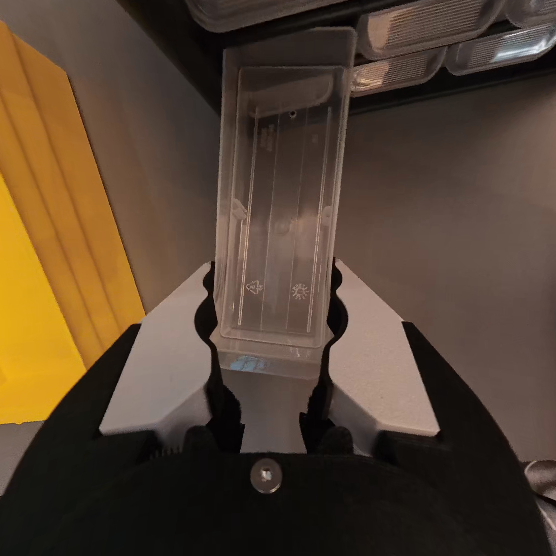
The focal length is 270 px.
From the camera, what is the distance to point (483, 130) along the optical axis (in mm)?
212

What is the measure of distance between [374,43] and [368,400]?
0.450 feet

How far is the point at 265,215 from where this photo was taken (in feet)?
0.519

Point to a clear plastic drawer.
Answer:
(284, 187)

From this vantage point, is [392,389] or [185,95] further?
[185,95]

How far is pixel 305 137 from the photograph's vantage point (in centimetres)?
15.1

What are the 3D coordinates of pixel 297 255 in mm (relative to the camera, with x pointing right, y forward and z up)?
(11, 156, 13)

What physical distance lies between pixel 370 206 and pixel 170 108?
17.8 cm

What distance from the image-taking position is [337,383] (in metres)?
0.071

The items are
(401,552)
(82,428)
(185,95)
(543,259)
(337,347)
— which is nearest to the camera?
(401,552)

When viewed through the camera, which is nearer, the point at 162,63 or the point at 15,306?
the point at 162,63

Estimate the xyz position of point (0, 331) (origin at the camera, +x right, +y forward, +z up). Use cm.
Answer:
(-29.4, 28.2, -5.7)

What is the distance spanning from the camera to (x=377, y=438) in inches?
2.42

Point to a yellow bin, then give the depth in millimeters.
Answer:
[4,243], 254 millimeters

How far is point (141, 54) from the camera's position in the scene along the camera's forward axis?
0.685 feet

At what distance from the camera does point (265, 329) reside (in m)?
0.156

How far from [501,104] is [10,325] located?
485mm

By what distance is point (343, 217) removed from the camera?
9.21 inches

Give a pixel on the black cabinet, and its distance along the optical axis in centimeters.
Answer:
(176,33), 8.5 centimeters

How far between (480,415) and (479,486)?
17 millimetres
